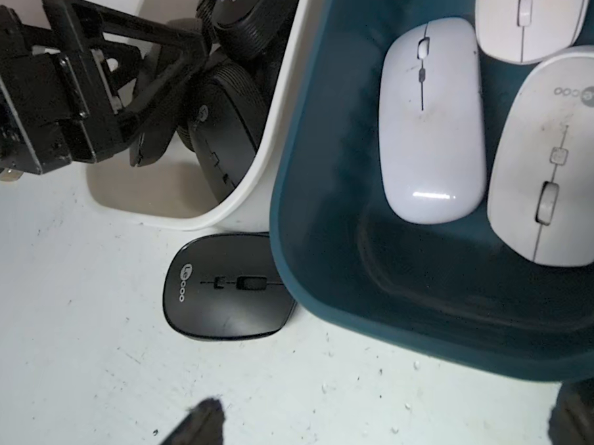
Q1. Give me the depth of the deep-teal plastic tub at column 327, row 202.
A1. About 228 millimetres.

Q2. Give me the depth of pixel column 0, row 71.
A2. About 200 millimetres.

Q3. Give me the depth of pixel column 557, row 381.
A3. About 124 millimetres.

Q4. Give me the depth of pixel column 426, row 298.
A4. About 218 millimetres.

Q5. Give me the depth of pixel column 462, row 442.
A5. About 199 millimetres.

Q6. Give me the depth of pixel column 343, row 146.
A6. About 235 millimetres.

Q7. What's the range from the camera to pixel column 77, row 63?
A7. About 208 millimetres.

Q8. what depth is pixel column 211, row 253 at
A8. About 283 millimetres.

